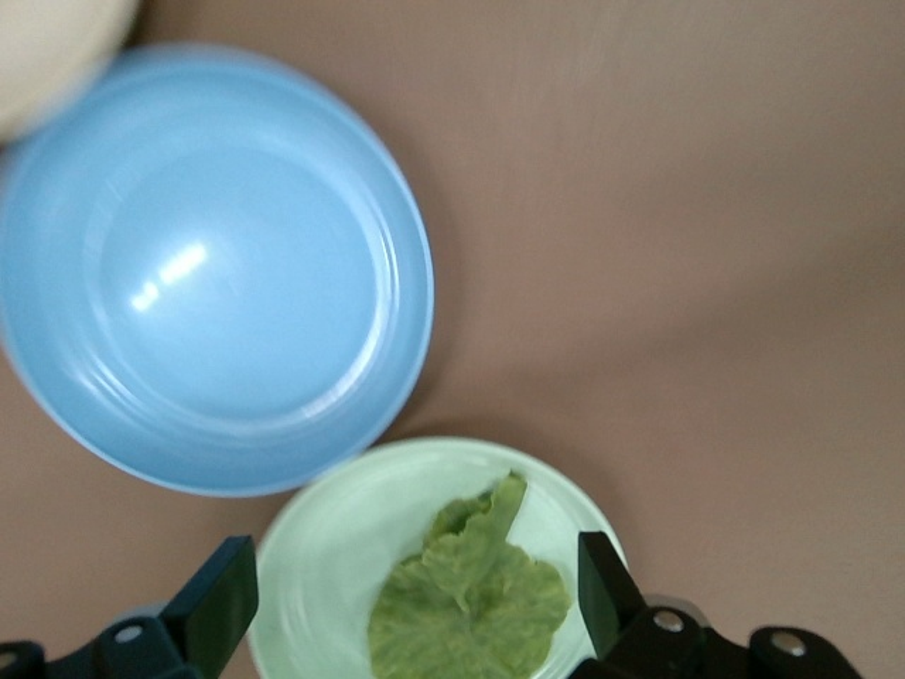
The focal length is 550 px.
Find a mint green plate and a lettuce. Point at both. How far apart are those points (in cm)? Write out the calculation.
Mint green plate: pixel (333, 543), depth ≈ 25.7 cm
Lettuce: pixel (474, 601), depth ≈ 26.1 cm
Offset in the image plane ≈ 7.3 cm
Depth offset = 26.1 - 25.7 = 0.4 cm
Total distance = √(offset in the image plane² + depth offset²) = √(7.3² + 0.4²) = 7.3 cm
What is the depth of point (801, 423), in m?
0.274
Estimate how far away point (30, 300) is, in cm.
23.8
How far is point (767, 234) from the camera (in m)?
0.253
